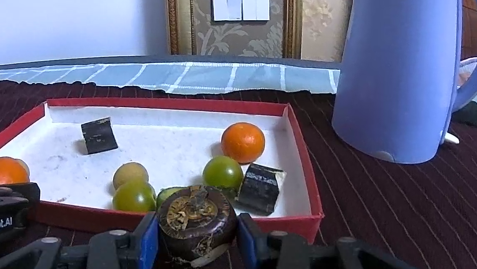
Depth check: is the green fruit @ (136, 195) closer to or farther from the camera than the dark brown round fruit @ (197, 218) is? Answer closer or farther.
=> farther
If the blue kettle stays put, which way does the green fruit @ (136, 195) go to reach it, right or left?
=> right
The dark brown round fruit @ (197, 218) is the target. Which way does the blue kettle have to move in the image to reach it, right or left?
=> left
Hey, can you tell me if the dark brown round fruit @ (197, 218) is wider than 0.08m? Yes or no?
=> no
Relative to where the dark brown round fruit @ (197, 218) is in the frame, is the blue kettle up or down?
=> up
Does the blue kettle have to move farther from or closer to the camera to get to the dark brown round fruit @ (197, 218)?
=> closer
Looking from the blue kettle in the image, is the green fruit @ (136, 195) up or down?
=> down
